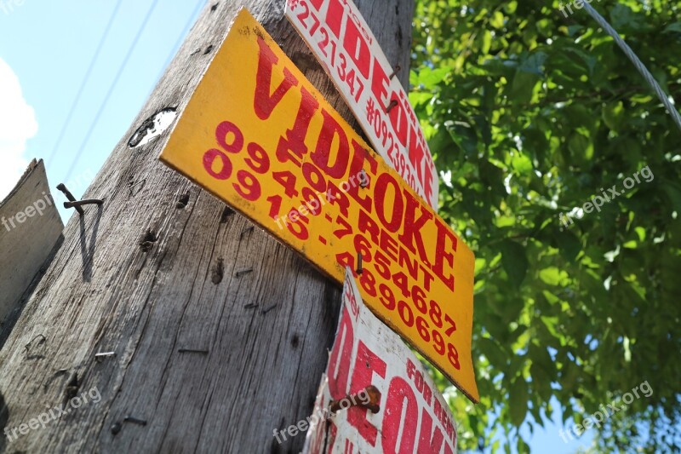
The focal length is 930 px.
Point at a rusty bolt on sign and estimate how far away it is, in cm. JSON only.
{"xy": [358, 400], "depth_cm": 79.8}
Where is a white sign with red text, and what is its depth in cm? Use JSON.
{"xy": [395, 386], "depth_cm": 89.0}
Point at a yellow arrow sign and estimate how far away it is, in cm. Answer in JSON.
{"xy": [324, 193], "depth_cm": 92.5}
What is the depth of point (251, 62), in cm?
90.3
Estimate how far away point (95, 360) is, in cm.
77.7
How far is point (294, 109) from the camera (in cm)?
93.7
